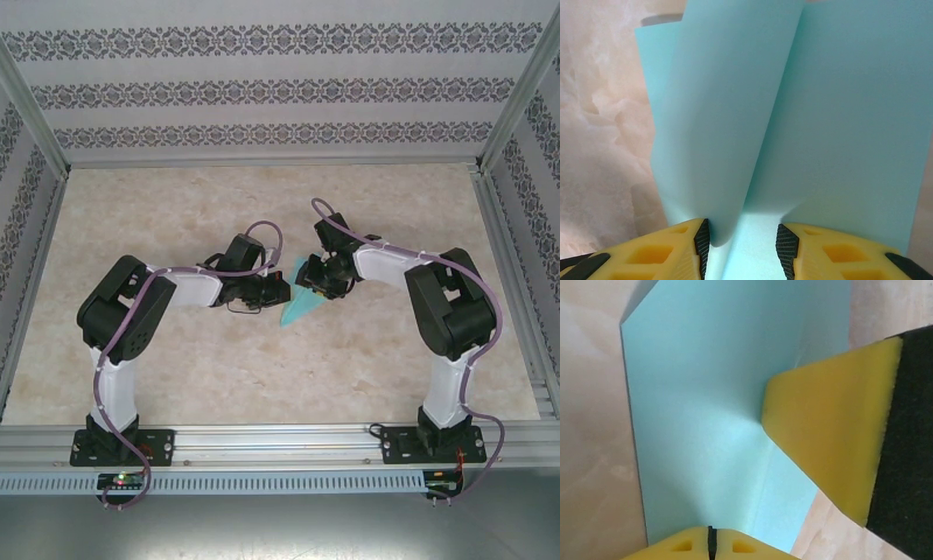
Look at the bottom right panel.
Operator: Need to know the nearer one: the point at (x=695, y=345) or the point at (x=880, y=386).
Robot: The point at (x=880, y=386).
Operator: Which of the paper near (x=716, y=374) or the point at (x=760, y=512) is the shorter distance from the camera?
Robot: The paper near (x=716, y=374).
Operator: Does the point at (x=587, y=411) appear closer to the camera than the point at (x=747, y=502) in this picture? True or false?
Robot: True.
Operator: What is the true 3D distance from the paper near (x=716, y=374) to the point at (x=587, y=411)? Report lengths in cm.
Robot: 3.6 centimeters.
